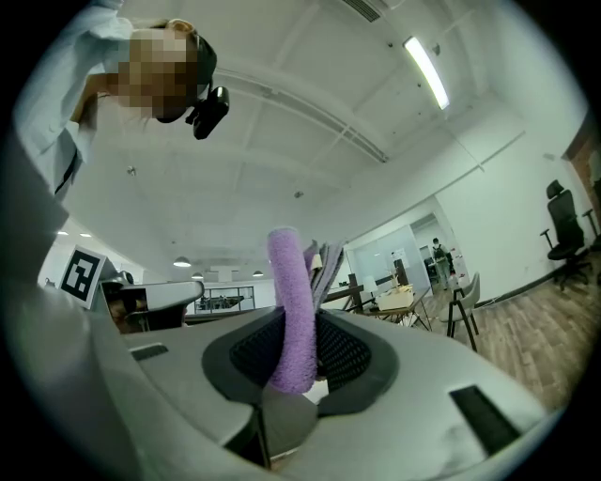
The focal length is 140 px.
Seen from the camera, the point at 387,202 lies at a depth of 2.764 meters.
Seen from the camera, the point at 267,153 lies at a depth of 2.481 meters.
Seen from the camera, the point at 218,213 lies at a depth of 3.797 meters.
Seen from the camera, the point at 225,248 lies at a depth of 5.678 meters.
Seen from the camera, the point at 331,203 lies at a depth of 4.090 meters.
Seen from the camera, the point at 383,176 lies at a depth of 2.778 meters.
